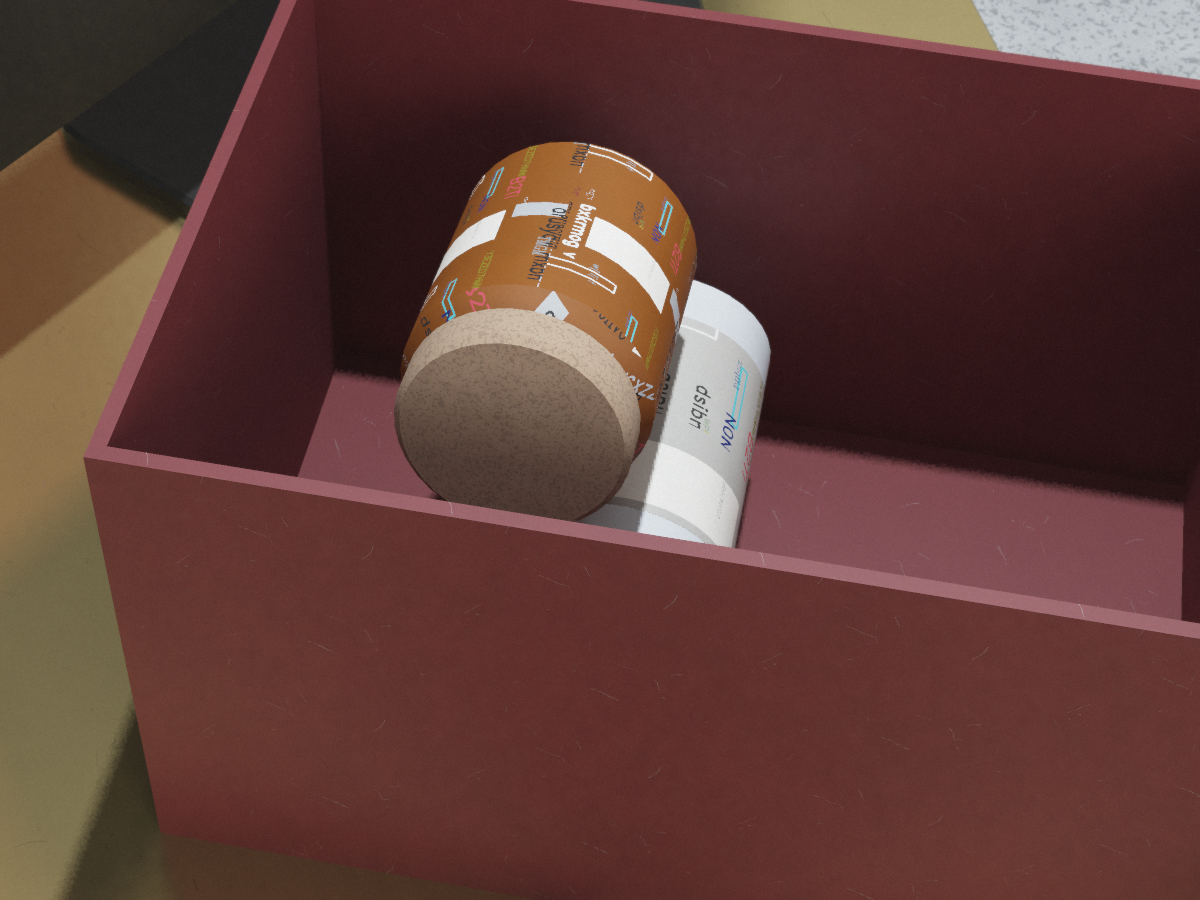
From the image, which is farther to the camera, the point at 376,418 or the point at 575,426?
the point at 376,418

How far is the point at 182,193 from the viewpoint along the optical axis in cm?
85.1

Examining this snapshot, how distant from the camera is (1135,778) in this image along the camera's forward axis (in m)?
0.579

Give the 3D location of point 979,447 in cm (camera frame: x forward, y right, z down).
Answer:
(78.9, 12.8, -0.1)

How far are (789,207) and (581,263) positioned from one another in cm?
12.5

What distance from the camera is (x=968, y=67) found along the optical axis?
2.198 feet

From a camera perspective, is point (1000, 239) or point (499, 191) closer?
point (499, 191)

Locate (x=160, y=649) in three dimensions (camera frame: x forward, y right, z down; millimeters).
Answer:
(615, -116, 53)

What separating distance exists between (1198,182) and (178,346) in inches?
11.84

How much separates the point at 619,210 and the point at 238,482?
14.7cm

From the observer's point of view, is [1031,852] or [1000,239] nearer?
[1031,852]

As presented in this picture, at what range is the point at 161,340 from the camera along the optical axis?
1.945ft

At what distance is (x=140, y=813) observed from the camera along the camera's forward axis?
2.268ft

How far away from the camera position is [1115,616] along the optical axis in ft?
1.764

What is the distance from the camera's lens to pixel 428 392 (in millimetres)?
608

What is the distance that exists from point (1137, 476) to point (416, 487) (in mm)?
242

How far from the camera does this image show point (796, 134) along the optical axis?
2.297 feet
